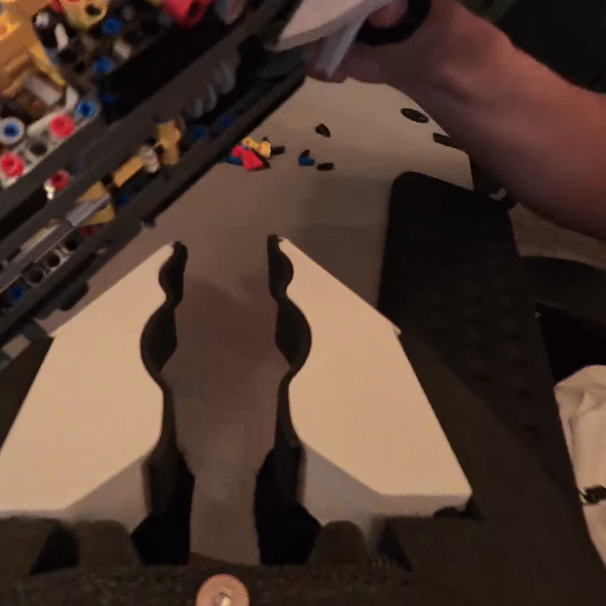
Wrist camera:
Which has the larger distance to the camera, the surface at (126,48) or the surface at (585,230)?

The surface at (585,230).

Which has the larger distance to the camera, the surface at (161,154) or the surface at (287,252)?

The surface at (161,154).

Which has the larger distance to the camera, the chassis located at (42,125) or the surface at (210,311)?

The surface at (210,311).

